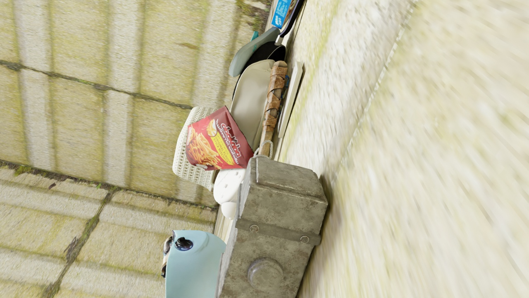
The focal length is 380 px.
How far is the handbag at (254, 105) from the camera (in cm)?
86.0
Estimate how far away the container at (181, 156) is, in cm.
105.2
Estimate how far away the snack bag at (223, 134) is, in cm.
83.2
